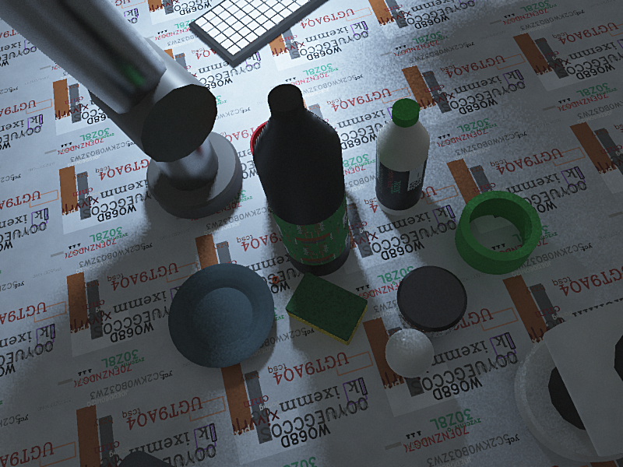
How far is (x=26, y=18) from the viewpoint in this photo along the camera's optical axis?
1.417 feet

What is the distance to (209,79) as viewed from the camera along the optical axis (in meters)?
0.88

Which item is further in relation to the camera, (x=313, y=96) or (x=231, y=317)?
(x=313, y=96)

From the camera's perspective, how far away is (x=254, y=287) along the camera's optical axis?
2.281 feet

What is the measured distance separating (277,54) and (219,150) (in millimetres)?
228

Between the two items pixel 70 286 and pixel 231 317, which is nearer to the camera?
pixel 231 317

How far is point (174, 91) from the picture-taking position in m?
0.56

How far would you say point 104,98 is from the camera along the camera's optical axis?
55.3 centimetres

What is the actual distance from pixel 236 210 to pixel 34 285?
11.94 inches

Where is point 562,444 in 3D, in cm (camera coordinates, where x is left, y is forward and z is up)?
(-26.6, 55.7, -22.4)

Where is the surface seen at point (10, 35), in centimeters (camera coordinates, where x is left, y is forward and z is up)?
(55.8, 97.4, 36.8)

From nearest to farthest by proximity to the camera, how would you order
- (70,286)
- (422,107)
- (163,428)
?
(163,428) → (70,286) → (422,107)

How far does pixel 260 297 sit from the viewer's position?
0.69 metres

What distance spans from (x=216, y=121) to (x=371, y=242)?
1.061 ft

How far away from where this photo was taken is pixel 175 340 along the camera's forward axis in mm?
671

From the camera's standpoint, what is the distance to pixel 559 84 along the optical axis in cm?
79.8

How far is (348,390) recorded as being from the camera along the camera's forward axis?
637mm

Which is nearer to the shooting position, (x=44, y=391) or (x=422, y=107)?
(x=44, y=391)

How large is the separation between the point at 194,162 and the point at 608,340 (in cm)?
51.2

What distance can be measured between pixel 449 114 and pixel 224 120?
35.0cm

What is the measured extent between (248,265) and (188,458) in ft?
0.82

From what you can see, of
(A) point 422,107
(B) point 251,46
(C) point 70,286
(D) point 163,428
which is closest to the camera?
(D) point 163,428

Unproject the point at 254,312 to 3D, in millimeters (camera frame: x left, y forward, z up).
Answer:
(75, 686, -103)
